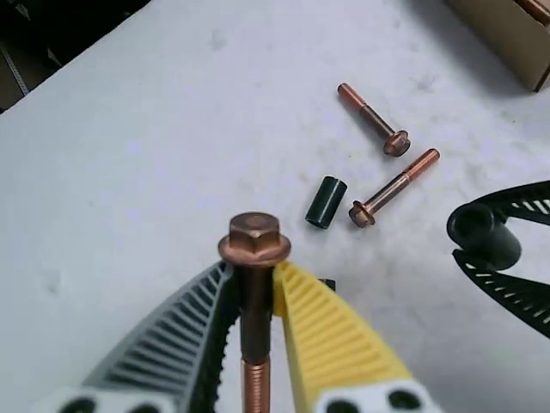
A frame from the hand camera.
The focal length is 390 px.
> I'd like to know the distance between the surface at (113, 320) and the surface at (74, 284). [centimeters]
5.0 centimeters
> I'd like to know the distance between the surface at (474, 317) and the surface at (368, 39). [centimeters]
21.9 centimeters
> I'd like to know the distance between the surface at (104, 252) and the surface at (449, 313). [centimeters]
25.9 centimeters
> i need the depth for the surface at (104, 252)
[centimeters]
31.7 centimeters
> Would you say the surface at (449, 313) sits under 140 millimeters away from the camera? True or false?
False
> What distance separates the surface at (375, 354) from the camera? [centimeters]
8.9 centimeters
